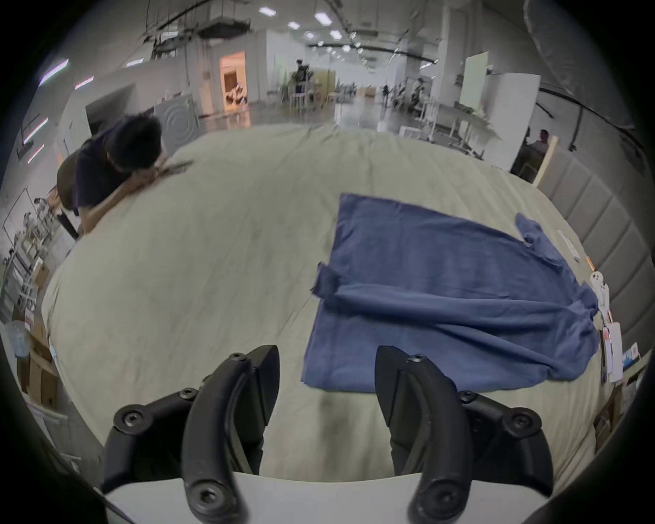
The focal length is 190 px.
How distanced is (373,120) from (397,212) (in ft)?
13.919

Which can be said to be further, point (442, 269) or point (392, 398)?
point (442, 269)

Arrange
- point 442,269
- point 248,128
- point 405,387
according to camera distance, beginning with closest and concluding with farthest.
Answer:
point 405,387
point 442,269
point 248,128

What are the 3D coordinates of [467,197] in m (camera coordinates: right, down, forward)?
(0.347, -0.162, 0.383)

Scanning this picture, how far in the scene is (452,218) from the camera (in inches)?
12.23

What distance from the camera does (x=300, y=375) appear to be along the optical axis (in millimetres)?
151

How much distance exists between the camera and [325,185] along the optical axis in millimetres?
354

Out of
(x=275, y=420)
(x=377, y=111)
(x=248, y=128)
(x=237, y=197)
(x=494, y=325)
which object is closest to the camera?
(x=275, y=420)

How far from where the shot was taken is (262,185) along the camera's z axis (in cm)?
35.3

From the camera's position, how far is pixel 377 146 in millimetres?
554

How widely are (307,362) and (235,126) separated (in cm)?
463.3

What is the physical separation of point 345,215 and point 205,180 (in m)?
0.354

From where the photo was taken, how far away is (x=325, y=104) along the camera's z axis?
4379 millimetres

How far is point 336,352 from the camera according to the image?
166 mm

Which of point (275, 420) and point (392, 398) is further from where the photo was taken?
point (275, 420)

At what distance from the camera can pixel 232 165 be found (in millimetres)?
430

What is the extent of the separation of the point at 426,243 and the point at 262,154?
0.479 meters

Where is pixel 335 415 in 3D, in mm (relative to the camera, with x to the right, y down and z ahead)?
(7, 128, 130)

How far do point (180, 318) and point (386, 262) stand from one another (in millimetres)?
256

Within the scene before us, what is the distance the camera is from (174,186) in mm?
375

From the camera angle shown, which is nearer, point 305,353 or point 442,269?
point 305,353

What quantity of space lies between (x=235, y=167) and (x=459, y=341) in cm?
56.0

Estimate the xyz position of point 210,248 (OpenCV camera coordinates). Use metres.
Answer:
(-0.165, -0.020, 0.242)
